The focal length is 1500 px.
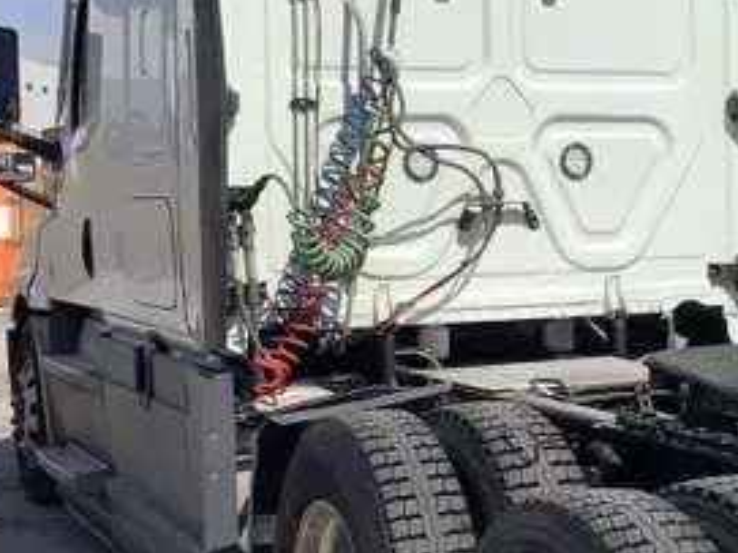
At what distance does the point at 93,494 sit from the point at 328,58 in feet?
7.97

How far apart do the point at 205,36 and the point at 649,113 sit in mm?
1808

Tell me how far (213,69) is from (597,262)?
67.1 inches

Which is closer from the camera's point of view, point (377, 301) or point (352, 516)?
point (352, 516)

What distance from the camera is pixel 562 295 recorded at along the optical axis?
554cm

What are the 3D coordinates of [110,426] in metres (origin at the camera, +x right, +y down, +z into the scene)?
(-1.09, 0.63, 6.55)

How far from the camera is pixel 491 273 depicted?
18.0ft

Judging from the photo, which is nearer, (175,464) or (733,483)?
(733,483)

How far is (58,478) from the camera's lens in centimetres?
713

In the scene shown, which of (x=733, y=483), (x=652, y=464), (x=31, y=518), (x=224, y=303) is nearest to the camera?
(x=733, y=483)

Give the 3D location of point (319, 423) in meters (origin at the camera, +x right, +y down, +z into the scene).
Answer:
(-0.14, 0.43, 4.51)

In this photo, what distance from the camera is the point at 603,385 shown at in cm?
495

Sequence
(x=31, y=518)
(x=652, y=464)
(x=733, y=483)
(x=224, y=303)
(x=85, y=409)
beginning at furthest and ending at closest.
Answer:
1. (x=31, y=518)
2. (x=85, y=409)
3. (x=224, y=303)
4. (x=652, y=464)
5. (x=733, y=483)

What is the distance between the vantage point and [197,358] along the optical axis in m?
5.14

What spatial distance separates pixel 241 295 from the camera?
5116mm

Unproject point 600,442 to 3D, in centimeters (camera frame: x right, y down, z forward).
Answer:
(65, 46, 421)

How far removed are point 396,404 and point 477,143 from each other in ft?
3.70

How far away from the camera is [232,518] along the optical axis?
488cm

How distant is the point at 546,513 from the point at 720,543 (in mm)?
380

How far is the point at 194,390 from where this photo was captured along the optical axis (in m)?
4.99

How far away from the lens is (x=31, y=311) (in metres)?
8.37

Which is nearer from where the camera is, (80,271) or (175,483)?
(175,483)

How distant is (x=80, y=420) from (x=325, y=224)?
100 inches
